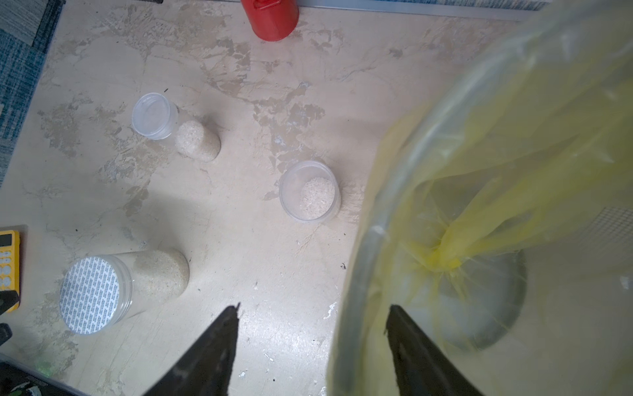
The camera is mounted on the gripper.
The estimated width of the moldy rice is 3.7cm.
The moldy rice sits 24.5cm from the camera.
